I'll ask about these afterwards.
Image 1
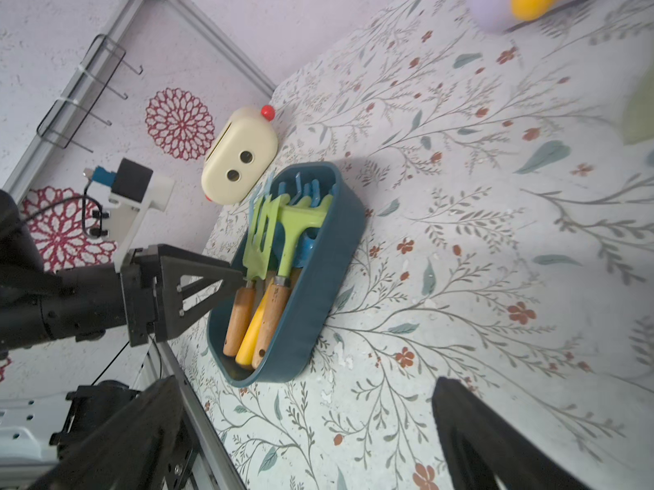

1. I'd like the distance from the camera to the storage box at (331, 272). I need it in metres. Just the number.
0.289
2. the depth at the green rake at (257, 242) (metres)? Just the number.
0.327
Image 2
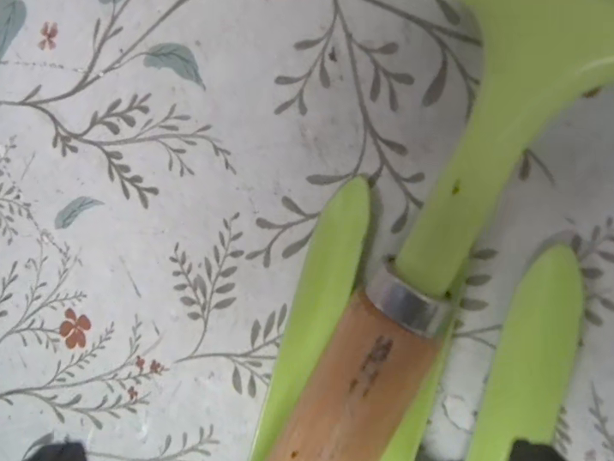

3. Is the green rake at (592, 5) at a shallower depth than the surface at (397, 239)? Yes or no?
yes
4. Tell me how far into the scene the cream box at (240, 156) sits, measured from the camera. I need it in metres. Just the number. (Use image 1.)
0.561
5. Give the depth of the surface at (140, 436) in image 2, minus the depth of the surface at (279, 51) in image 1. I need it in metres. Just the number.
-0.501
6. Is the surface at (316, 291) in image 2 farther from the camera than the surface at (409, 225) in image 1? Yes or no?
no
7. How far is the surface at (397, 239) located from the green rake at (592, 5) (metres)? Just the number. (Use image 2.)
0.072
